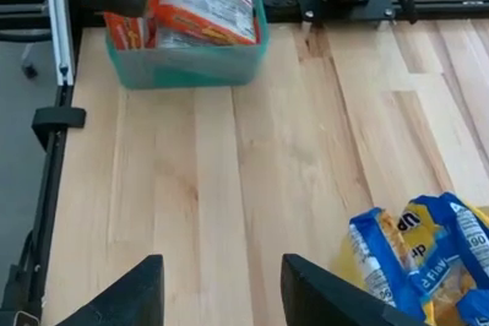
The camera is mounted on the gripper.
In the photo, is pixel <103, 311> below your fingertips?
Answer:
yes
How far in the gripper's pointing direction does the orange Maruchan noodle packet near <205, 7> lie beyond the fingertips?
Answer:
36.4 cm
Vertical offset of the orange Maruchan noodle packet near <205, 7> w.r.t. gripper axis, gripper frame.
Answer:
up: 10.0 cm
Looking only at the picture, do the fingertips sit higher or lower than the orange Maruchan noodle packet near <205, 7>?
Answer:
lower
